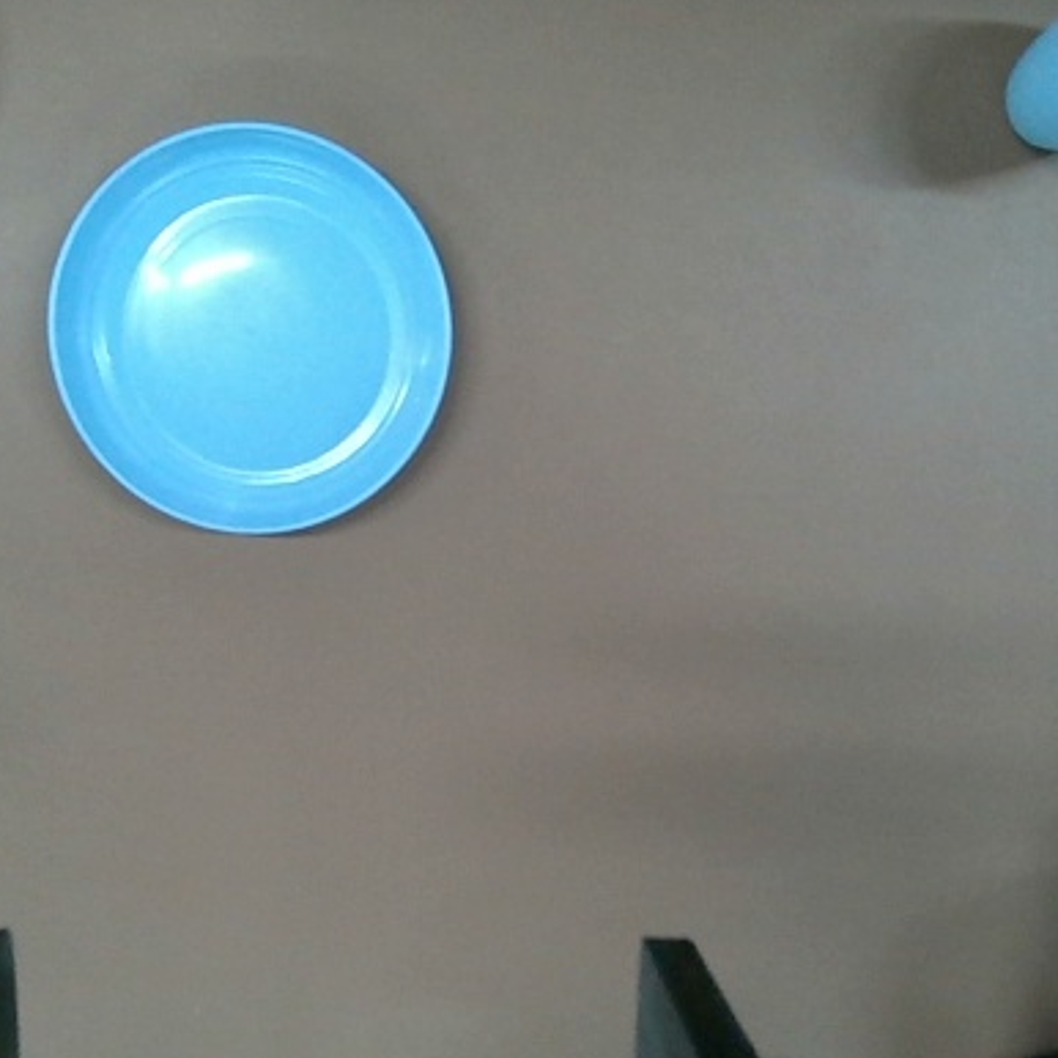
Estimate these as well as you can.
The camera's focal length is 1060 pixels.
For grasp planning: is the width of the blue plate seen at x=250, y=297 more than 10 cm? Answer yes or no. Answer: Yes.
which way must the blue plate seen at x=250, y=297 travel sideways to end up centred in the photo? Answer: Right.
